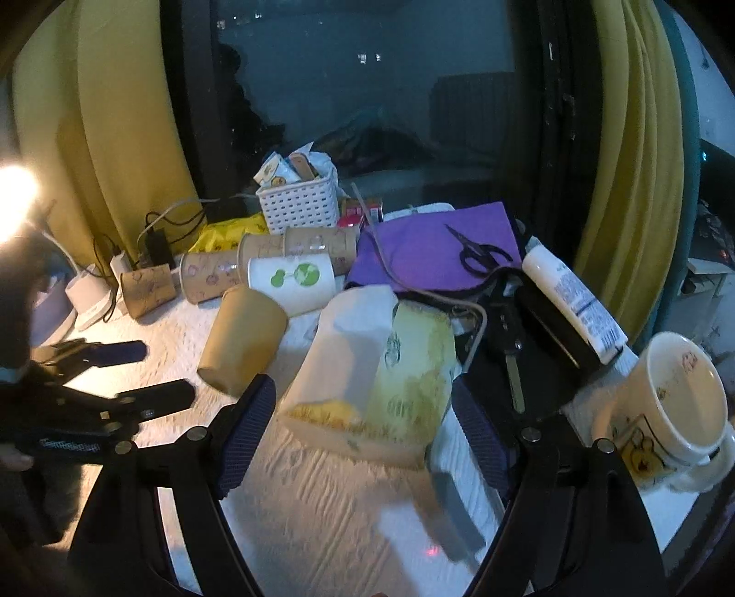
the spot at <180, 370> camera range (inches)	9.8
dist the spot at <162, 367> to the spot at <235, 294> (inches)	5.5
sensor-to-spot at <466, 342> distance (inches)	8.9
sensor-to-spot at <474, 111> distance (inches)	21.4
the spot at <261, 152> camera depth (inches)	16.8
